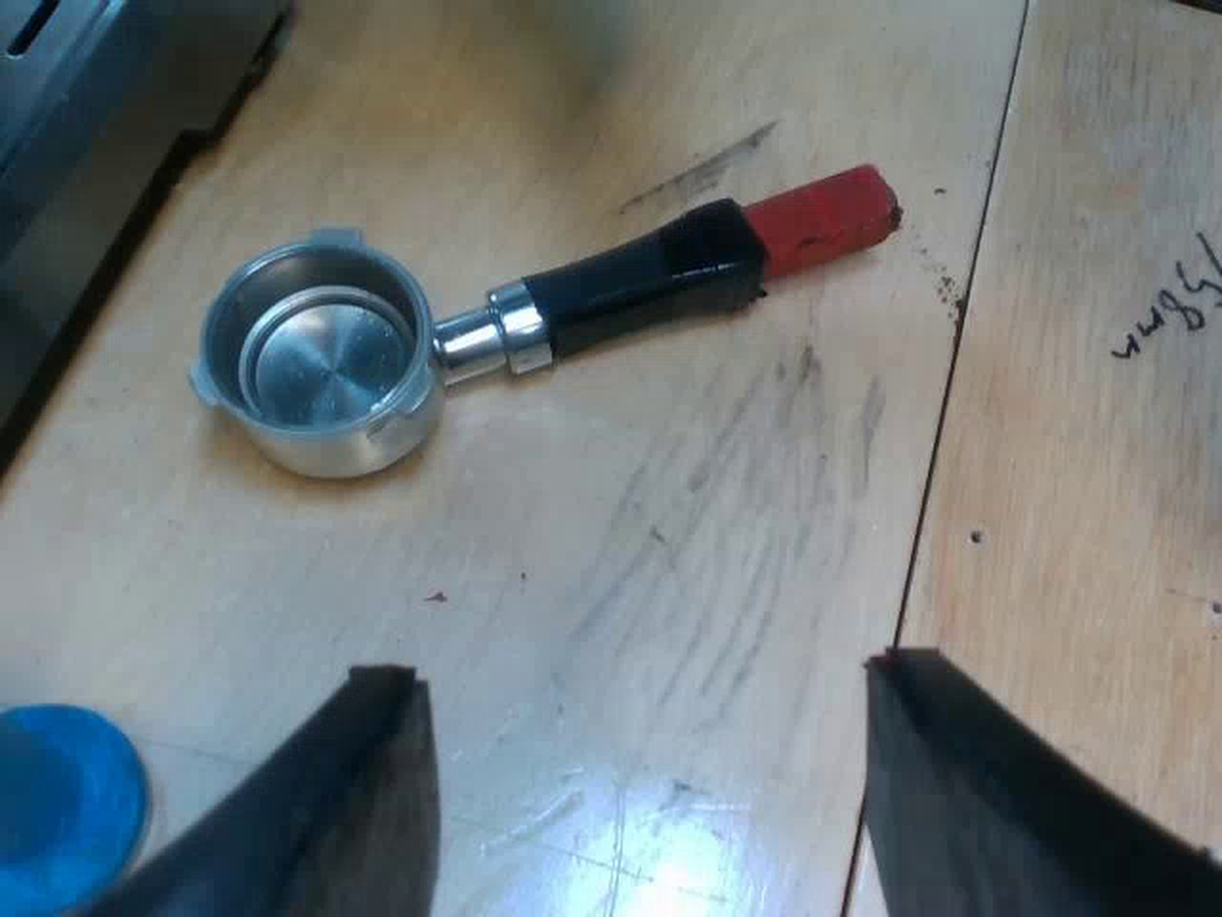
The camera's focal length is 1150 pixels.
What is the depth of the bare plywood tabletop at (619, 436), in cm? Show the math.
True size: about 24.4 cm
Edges: (97, 329), (916, 497)
Size in the image = sqrt((916 - 97)^2 + (497 - 329)^2) = 836 px
Distance = focal length * true size / size in the image = 1150 * 24.4 / 836 = 33.6 cm
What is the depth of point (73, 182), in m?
0.306
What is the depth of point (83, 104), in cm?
31.0
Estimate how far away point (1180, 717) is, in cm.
31.0
